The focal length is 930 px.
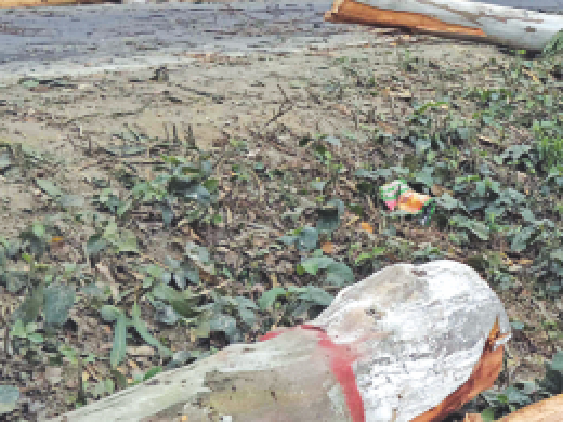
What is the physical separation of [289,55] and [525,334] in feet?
10.2

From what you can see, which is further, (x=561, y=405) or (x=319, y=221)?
(x=319, y=221)

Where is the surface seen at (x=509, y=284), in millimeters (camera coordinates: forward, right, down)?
(3973, 991, 319)

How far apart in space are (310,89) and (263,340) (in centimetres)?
279

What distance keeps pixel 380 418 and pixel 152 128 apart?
7.17 ft

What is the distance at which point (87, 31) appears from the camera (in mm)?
8487

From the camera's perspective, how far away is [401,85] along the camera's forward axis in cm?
557

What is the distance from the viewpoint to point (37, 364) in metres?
2.93

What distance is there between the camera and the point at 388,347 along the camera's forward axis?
2.75 m

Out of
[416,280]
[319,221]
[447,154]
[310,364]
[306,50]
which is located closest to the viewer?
[310,364]

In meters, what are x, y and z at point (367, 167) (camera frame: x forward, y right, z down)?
(4.53, 0.42, -0.21)

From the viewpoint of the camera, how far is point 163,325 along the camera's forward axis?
3.26 m

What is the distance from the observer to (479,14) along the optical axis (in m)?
6.77

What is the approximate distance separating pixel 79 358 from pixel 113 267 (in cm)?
54

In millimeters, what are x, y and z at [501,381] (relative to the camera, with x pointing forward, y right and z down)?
(3400, 810, 628)

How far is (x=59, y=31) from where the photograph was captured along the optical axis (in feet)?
28.2

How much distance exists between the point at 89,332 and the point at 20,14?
876 centimetres

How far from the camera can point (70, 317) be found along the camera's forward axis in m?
3.13

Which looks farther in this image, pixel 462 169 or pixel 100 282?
pixel 462 169

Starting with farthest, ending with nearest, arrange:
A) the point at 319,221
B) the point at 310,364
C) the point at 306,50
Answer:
the point at 306,50 → the point at 319,221 → the point at 310,364

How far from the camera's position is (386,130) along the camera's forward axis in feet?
16.0

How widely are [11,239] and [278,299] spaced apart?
0.96 metres

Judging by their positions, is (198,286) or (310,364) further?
(198,286)
